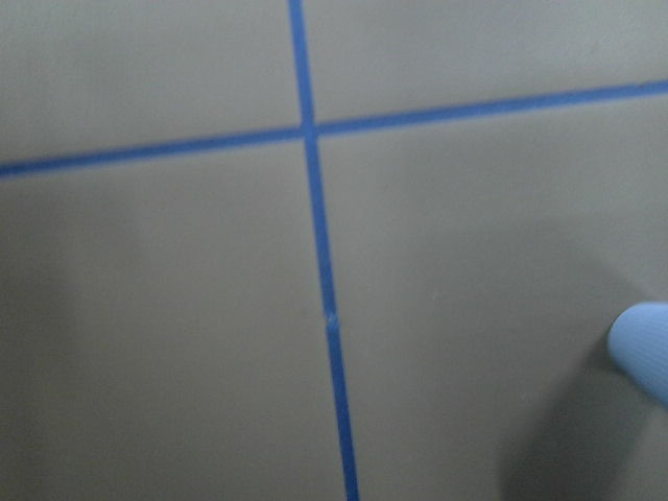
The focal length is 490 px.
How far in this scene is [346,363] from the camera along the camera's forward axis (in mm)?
353

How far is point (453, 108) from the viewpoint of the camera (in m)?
0.341

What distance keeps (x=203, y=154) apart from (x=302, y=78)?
0.290 feet

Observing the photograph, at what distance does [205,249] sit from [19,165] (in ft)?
0.479

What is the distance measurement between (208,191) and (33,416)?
21.2 centimetres

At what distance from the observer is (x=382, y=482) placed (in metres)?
0.358

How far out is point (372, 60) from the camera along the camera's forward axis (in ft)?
1.115

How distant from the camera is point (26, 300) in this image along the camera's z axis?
353mm

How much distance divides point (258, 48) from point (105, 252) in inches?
7.14

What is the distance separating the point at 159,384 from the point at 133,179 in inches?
5.92

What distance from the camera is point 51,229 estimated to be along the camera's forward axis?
34.9cm

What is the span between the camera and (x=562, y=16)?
336 millimetres

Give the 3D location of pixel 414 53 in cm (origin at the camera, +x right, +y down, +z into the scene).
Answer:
(5.6, -14.0, 33.9)

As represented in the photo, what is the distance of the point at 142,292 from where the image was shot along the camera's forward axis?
1.154ft

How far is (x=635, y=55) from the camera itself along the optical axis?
13.29 inches

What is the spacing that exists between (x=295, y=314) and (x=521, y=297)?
163mm

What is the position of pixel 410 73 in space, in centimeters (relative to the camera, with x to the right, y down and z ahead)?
(5.3, -12.6, 34.0)

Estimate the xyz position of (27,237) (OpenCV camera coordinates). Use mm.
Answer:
(-222, -11, 350)
